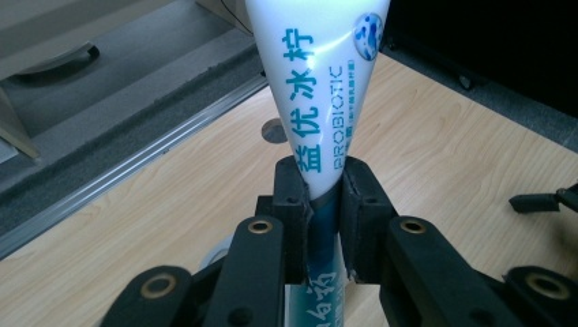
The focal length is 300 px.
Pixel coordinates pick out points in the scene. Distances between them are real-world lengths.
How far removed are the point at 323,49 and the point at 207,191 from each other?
0.342 meters

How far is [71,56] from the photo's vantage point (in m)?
1.472

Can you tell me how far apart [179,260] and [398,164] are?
29.9cm

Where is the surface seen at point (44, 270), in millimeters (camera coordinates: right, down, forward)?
(-285, 124, 341)

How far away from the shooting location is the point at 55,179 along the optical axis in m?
1.146

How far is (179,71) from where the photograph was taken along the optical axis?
4.816ft

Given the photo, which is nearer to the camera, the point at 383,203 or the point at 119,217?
the point at 383,203

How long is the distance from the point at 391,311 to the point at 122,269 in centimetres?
35.4

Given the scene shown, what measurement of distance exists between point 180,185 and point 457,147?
0.379 meters

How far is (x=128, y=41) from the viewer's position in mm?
1636

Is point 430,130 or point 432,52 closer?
point 430,130

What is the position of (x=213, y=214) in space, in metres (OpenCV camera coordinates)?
(-0.095, 0.063, 0.368)

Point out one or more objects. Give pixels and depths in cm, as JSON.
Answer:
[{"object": "tube", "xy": [321, 89], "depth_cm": 7.7}]

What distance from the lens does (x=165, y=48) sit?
5.184ft

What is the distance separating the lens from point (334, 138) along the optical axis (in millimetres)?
84

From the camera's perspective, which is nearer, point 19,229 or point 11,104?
point 19,229

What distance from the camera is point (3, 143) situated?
1.108 meters

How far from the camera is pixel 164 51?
157.1cm
